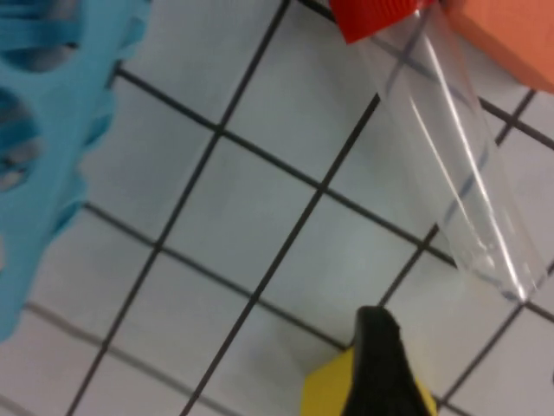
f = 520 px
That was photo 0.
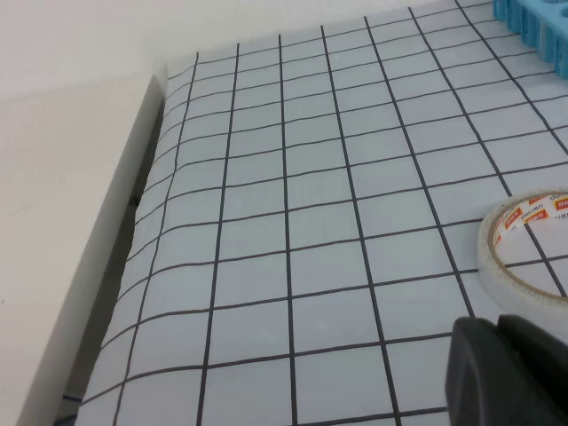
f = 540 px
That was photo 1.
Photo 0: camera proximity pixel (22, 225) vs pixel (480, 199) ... pixel (22, 225)
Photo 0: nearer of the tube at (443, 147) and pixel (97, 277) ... tube at (443, 147)
